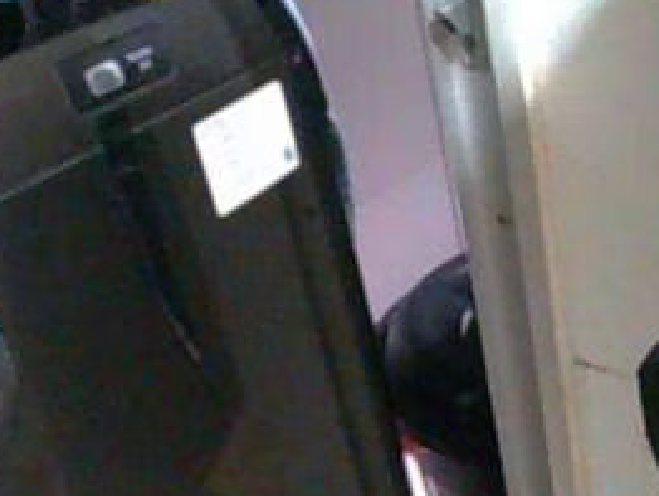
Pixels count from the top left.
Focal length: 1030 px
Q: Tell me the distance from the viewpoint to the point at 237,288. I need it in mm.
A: I'd estimate 473 millimeters.
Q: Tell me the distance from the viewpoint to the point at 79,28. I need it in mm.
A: I'd estimate 411 millimeters.
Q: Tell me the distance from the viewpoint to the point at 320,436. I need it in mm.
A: I'd estimate 526 millimeters.
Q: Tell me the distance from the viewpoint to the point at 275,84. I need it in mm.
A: I'd estimate 485 millimeters.
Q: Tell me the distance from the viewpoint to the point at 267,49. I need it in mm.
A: I'd estimate 480 millimeters.
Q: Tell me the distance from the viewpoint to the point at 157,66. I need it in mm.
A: I'd estimate 434 millimeters.
